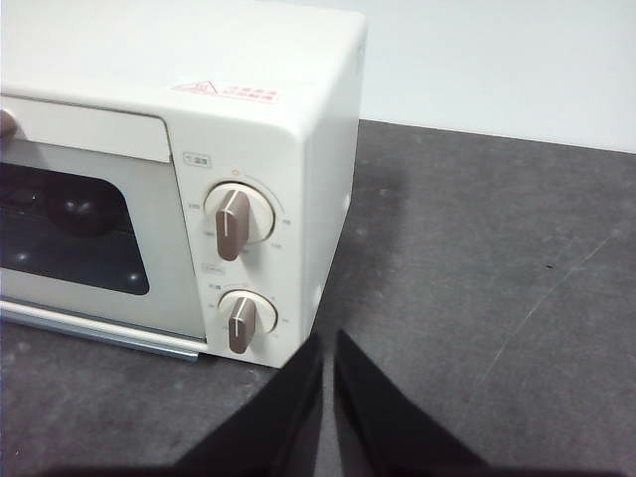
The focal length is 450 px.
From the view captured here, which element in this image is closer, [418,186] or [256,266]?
[256,266]

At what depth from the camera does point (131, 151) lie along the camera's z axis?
21.4 centimetres

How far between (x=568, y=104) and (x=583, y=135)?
0.177 ft

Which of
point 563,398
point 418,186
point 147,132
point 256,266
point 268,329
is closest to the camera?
point 147,132

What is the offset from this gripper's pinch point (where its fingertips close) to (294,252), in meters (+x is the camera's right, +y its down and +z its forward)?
(-0.017, -0.021, 0.111)

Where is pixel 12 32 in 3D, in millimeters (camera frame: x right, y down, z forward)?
(-190, -125, 270)

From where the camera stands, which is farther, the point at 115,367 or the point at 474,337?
the point at 474,337

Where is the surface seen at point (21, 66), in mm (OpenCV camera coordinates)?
(-153, -86, 225)

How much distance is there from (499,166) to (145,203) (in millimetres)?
485

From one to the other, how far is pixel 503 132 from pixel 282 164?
549 mm

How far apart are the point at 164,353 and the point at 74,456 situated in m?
0.08

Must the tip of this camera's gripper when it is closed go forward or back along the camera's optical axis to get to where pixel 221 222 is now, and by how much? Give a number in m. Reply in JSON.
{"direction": "forward", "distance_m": 0.083}

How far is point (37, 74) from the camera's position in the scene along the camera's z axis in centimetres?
21.8

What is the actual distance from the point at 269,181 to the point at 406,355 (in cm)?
20.4

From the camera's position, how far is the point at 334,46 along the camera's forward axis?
28.0cm

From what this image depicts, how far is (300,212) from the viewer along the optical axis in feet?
0.72

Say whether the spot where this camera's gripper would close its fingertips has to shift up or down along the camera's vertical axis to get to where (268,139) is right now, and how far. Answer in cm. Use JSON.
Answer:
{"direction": "up", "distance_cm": 7.2}

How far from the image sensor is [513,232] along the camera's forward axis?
48.1 cm

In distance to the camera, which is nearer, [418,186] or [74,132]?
[74,132]

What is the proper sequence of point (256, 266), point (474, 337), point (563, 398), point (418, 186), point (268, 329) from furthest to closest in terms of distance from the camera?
point (418, 186), point (474, 337), point (563, 398), point (268, 329), point (256, 266)

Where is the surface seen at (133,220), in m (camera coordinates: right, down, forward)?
(-0.105, -0.009, 0.247)

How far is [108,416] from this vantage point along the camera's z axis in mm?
297

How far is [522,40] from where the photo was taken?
581 millimetres

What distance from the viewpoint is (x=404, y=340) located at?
36.0 centimetres

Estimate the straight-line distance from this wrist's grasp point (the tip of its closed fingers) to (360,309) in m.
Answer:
0.26

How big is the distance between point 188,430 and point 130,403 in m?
0.05

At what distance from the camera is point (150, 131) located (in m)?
0.20
